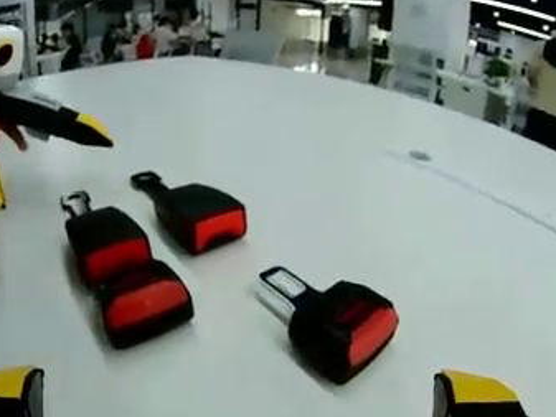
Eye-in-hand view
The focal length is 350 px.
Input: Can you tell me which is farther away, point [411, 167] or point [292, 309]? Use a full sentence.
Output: Of point [411, 167] and point [292, 309], the more remote from the camera is point [411, 167].
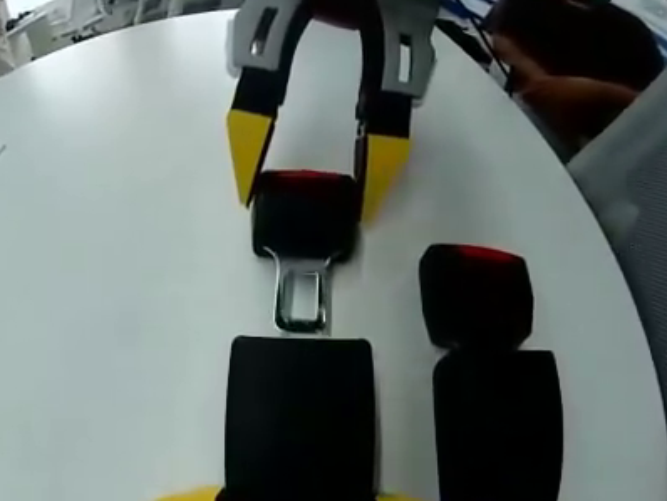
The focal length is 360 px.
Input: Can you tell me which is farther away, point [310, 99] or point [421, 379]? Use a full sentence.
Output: Of point [310, 99] and point [421, 379], the more remote from the camera is point [310, 99].
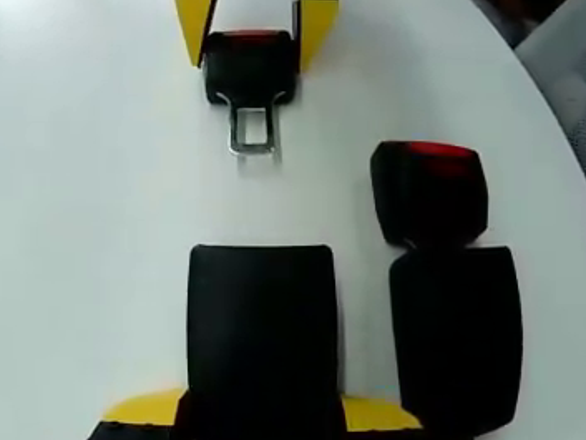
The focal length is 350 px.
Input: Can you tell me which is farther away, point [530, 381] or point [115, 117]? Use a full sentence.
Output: Of point [530, 381] and point [115, 117], the more remote from the camera is point [115, 117].
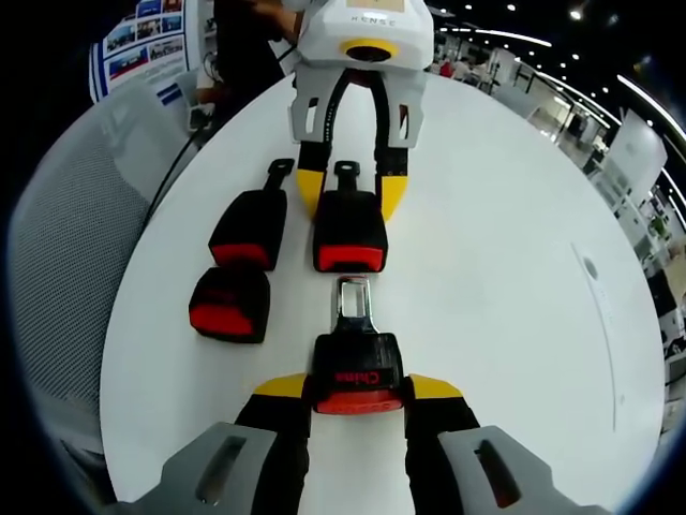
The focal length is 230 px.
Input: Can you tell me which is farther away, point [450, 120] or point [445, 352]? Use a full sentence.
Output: Of point [450, 120] and point [445, 352], the more remote from the camera is point [450, 120].
